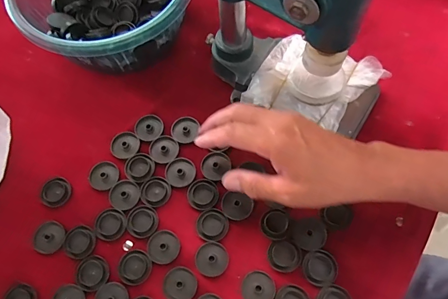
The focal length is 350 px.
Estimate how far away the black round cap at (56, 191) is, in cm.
38.5
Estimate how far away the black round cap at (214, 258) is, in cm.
34.8
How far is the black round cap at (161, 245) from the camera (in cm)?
35.5
